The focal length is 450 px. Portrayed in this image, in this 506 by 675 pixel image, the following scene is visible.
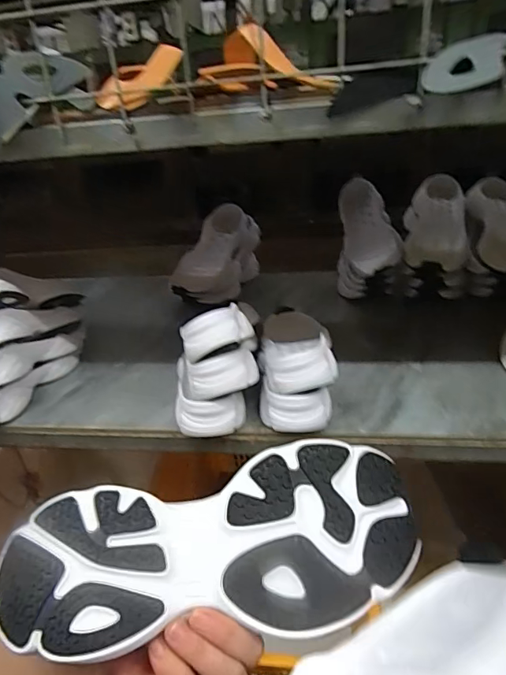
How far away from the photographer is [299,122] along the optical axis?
0.424 m

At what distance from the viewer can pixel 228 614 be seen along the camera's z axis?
256mm

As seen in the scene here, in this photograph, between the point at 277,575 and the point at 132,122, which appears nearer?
the point at 277,575

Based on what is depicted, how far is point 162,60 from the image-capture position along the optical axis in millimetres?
421

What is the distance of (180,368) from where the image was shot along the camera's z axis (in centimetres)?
71.1

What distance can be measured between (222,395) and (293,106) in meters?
0.329

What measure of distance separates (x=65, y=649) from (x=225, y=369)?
351 millimetres

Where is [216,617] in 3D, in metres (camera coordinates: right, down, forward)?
(-0.021, 0.159, 0.255)

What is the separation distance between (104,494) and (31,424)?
0.419 metres

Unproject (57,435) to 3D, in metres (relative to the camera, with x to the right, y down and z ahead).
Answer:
(-0.281, 0.140, 0.640)

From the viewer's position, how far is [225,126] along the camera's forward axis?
1.411ft

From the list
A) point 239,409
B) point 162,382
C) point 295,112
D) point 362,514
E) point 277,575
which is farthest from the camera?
point 162,382

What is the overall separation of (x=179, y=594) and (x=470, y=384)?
0.548m

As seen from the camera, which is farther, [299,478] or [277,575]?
[299,478]

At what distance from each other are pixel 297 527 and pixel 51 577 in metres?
0.148

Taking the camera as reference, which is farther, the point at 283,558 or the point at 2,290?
the point at 2,290

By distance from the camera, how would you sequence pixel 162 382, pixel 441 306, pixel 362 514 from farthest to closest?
pixel 441 306, pixel 162 382, pixel 362 514

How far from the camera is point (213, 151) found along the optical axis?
6.731ft

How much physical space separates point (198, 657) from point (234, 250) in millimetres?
843

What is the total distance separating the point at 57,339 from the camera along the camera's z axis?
0.738 metres

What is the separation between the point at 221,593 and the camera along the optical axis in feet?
0.854

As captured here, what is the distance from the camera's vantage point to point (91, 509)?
28.2 cm

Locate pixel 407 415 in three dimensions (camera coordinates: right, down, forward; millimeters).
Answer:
(206, 104, 608)
